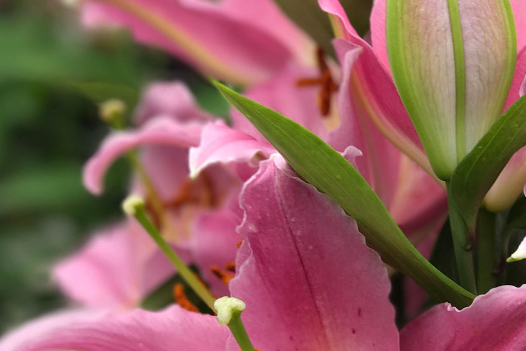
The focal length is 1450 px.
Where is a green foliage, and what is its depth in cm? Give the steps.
Position in the image: (346, 195)
Edge pixels: (217, 82), (464, 303)
Apparent size = √((464 − 217)² + (303 − 82)²) = 331 px
True size ≈ 10.2 cm
Depth = focal length × true size ÷ apparent size = 1450 × 10.2 ÷ 331 = 44.7 cm
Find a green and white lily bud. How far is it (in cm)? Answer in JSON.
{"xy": [445, 21], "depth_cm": 44.1}
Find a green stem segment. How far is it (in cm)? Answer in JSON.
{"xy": [246, 345], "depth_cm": 45.5}
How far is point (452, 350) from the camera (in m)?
0.462
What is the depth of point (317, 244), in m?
0.460
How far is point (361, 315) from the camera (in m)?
0.472
